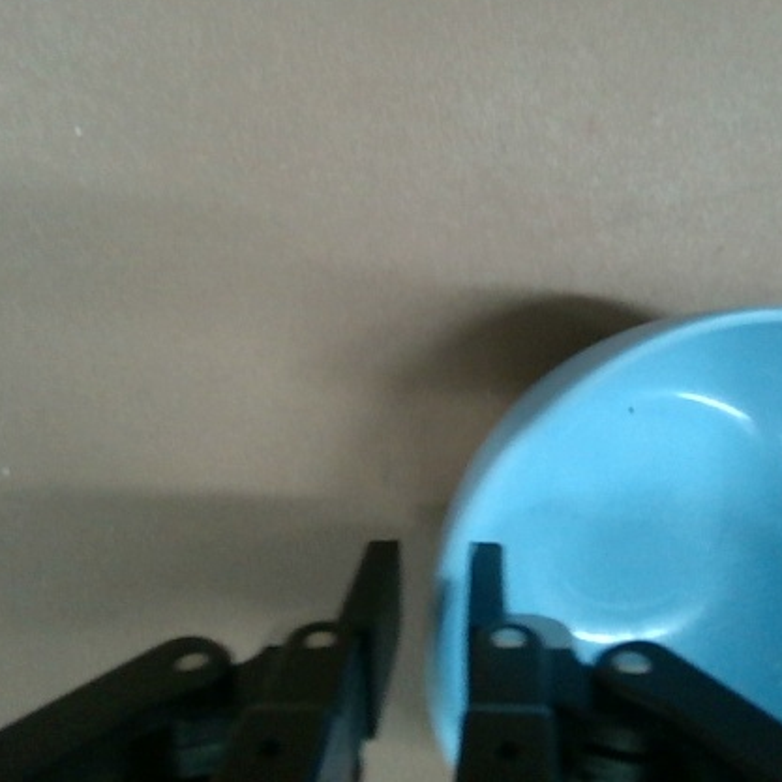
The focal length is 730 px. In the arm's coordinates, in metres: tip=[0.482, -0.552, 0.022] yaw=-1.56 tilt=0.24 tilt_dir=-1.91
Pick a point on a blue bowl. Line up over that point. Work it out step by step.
Blue bowl: pixel (771, 518)
Where the gripper would land: (432, 614)
Offset right in the image ≈ 0.090 m
Offset up in the image ≈ 0.010 m
Image right, in the arm's axes = (cos(yaw), sin(yaw)) = (cos(-1.56), sin(-1.56)) = (0.011, -1.000)
Image up, in the arm's axes = (-sin(yaw), cos(yaw)) = (1.000, 0.011)
Move = offset right * image right + offset up * image up = 0.090 * (0.011, -1.000) + 0.010 * (1.000, 0.011) = (0.011, -0.090) m
Target = tip + move = (0.482, -0.552) + (0.011, -0.090) = (0.493, -0.642) m
Length of the move = sqrt(0.011^2 + (-0.090)^2) = 0.091 m
Lined up before the move (within 0.02 m)? 0.091 >= 0.02, so no
